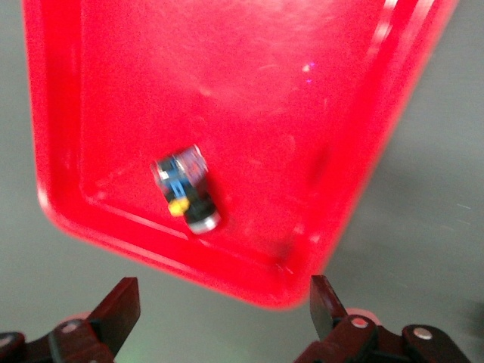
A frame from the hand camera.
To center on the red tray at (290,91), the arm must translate right.
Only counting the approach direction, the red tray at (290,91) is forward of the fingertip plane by six centimetres.
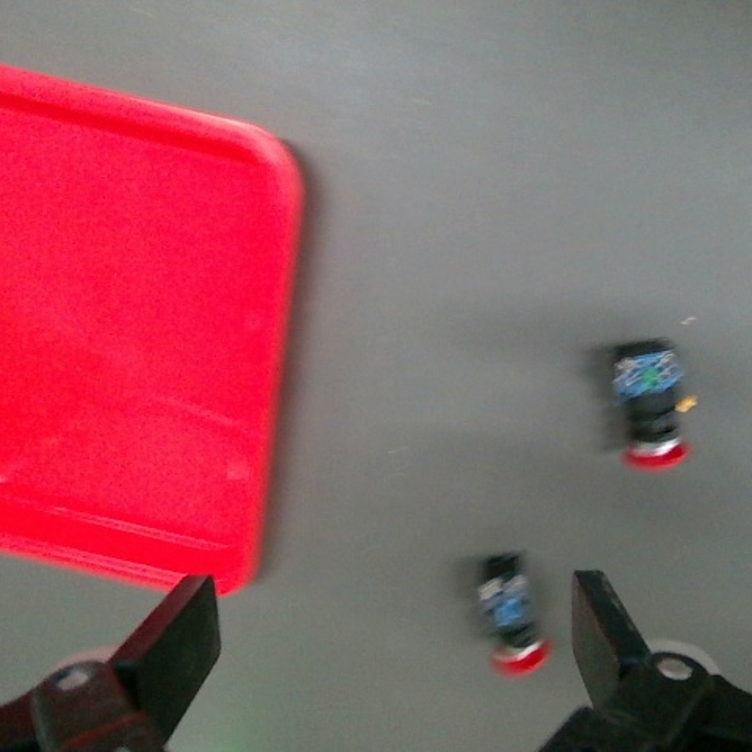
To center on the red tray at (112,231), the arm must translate left.
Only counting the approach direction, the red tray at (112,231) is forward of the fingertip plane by twenty-three centimetres.
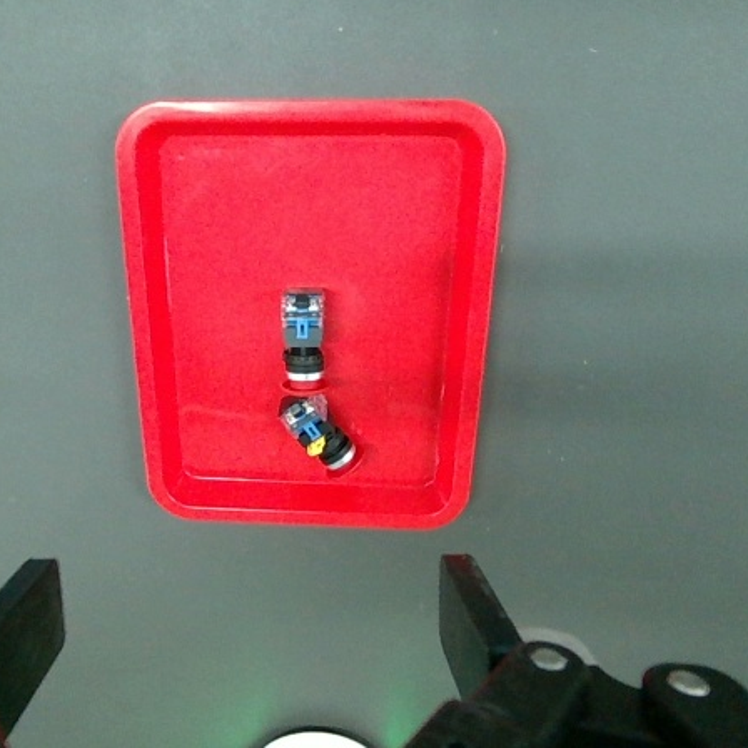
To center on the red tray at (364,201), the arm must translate right.
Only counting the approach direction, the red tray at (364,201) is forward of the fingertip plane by thirty-two centimetres.
